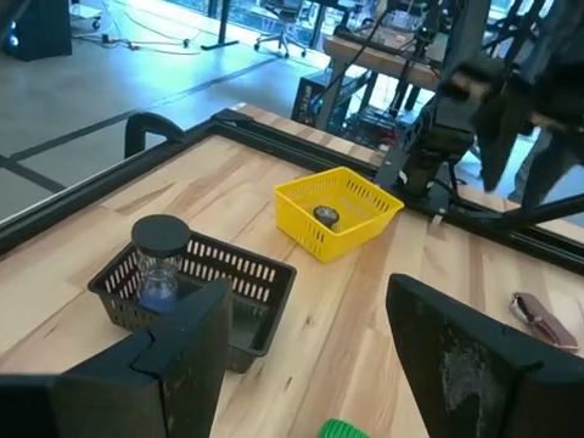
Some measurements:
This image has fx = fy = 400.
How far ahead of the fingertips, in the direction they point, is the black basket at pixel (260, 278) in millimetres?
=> 257
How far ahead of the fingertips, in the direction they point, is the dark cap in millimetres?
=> 196
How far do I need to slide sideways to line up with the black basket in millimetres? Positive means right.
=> -29
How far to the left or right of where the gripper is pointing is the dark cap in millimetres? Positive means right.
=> -105
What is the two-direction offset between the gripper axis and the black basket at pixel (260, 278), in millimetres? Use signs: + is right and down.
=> (-29, 132)
